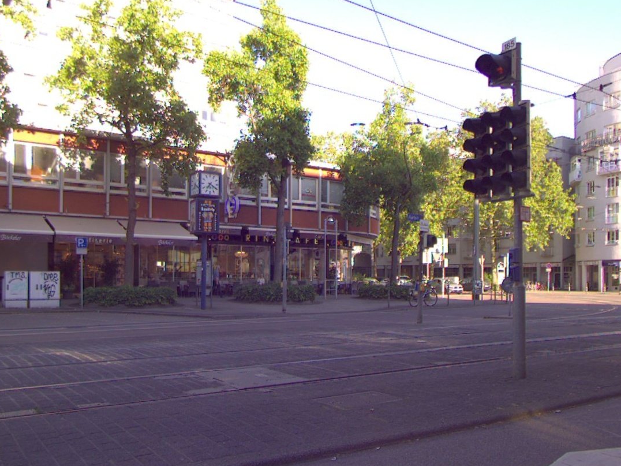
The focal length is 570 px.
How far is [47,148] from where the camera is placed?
28128 mm

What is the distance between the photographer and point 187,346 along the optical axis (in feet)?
32.8

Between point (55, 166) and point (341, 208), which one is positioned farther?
point (341, 208)

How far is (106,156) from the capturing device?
91.8 ft

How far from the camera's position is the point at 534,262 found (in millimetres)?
78861

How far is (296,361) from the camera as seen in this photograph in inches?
329

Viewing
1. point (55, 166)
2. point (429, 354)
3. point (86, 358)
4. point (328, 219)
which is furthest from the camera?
point (328, 219)

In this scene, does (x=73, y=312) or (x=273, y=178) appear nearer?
(x=73, y=312)

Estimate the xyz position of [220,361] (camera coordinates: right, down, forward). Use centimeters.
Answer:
(-137, 185, 836)

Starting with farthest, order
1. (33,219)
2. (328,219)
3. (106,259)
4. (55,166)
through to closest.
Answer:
(328,219) > (106,259) > (55,166) > (33,219)

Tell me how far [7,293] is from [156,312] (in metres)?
6.21

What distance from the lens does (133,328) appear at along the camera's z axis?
14421 mm

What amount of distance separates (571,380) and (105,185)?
81.9ft

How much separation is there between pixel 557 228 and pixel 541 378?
6293 cm

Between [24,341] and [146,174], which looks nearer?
[24,341]

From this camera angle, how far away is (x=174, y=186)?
99.5ft

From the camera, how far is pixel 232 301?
25393mm

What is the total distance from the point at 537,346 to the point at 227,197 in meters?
23.1

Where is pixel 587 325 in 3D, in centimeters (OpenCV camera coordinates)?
(715, 233, 1525)

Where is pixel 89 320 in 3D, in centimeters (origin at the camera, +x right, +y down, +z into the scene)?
(-706, 267, 1751)

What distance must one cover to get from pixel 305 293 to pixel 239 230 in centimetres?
834

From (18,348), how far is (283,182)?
26.2 metres

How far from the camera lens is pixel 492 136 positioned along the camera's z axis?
7.48 meters
